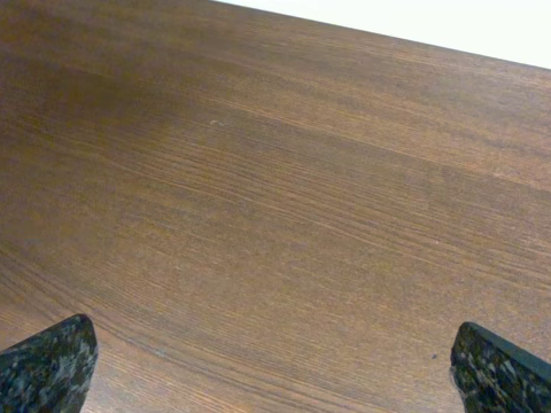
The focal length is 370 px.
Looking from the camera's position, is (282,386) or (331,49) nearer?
(282,386)

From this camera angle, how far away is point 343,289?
35.0cm

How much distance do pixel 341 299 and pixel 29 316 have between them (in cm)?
30.9

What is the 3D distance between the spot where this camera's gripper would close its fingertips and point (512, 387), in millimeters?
52

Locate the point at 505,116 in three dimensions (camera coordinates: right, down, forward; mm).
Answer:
(248, -97, 393)

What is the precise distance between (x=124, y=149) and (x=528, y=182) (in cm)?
43.2

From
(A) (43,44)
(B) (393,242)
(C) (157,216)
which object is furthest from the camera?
(A) (43,44)

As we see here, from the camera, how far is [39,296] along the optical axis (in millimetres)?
377

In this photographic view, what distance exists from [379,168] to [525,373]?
33.1 centimetres

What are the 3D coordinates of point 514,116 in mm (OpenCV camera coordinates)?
(257, -97, 392)

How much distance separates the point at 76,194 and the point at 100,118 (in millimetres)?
97

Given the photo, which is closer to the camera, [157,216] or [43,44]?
[157,216]

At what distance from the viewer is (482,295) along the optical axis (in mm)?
336

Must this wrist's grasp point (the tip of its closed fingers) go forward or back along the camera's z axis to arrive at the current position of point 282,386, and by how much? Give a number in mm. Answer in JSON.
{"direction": "forward", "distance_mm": 233}

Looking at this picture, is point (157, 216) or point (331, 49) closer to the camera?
point (157, 216)

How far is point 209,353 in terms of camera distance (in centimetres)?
34.3

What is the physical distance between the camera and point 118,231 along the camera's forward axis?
393 millimetres

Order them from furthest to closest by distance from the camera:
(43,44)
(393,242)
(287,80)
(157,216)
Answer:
1. (43,44)
2. (287,80)
3. (157,216)
4. (393,242)

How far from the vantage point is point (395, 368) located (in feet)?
1.060

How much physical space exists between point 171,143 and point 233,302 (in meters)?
0.192

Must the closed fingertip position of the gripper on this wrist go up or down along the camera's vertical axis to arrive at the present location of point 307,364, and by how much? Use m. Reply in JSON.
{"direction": "down", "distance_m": 0.107}

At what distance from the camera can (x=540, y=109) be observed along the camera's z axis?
39.2 cm

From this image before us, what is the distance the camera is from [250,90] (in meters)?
0.437

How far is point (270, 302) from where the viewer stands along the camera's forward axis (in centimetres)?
35.3

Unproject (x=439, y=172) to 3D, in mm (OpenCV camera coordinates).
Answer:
(168, -35, 380)

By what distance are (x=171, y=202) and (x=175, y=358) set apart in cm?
15.6

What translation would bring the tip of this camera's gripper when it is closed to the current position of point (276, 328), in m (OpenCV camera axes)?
(0.000, 0.079, 0.250)
